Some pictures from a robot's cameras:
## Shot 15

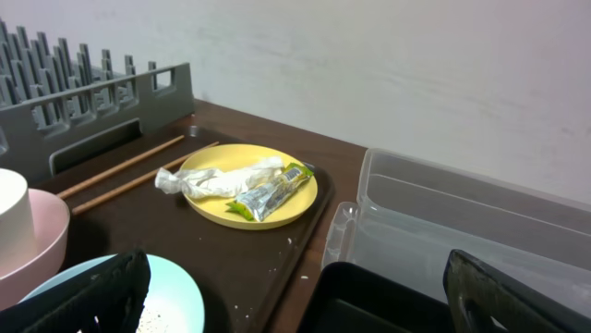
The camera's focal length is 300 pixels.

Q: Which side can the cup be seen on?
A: left
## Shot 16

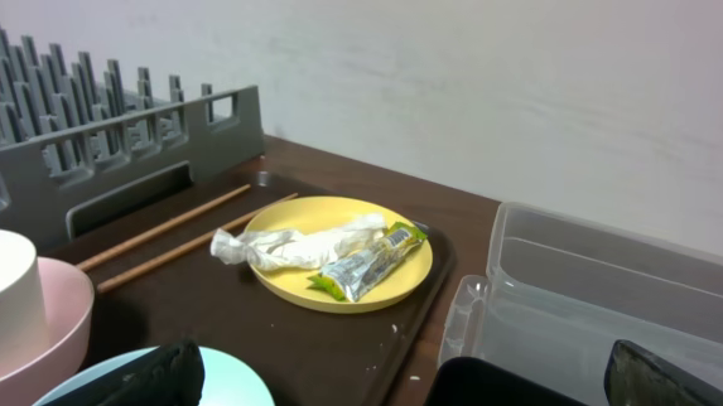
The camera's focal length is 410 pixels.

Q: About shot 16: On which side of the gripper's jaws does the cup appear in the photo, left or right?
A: left
